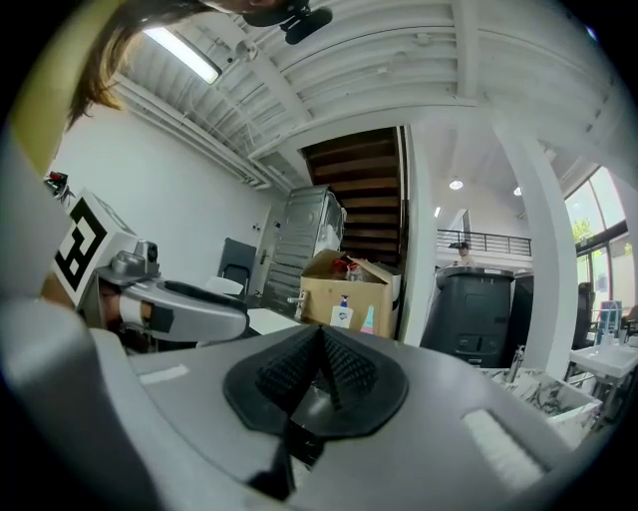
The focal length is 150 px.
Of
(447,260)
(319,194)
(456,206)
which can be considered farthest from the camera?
(447,260)

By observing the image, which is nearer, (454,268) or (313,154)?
(454,268)

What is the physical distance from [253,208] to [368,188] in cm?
218.8

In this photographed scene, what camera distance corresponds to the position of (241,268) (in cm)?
250.7

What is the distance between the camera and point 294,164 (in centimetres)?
204.5

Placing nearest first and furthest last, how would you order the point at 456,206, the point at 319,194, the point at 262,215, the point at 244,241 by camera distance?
the point at 319,194, the point at 244,241, the point at 262,215, the point at 456,206

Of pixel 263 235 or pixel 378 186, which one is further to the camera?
pixel 263 235

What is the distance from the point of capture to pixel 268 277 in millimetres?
1458

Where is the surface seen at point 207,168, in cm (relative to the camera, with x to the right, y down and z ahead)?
(-187.6, -140.6, 196.3)

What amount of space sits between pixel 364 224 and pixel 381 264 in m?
0.98

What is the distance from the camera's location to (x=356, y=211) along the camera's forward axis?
2334mm

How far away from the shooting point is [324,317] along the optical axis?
82.6 centimetres

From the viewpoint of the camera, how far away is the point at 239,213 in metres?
2.56

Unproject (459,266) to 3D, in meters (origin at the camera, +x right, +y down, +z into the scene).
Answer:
(0.903, 0.093, 0.778)

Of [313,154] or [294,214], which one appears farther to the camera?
[313,154]

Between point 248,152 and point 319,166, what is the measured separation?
4.269 feet

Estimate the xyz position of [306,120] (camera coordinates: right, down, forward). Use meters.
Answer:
(-0.165, -1.533, 1.409)

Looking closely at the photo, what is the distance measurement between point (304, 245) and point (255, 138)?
1.95 meters

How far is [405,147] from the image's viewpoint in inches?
68.11

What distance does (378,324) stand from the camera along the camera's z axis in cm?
68.0

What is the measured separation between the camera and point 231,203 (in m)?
2.41

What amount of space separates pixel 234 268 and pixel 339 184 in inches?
86.58

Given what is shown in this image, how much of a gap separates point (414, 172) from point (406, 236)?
177.1cm
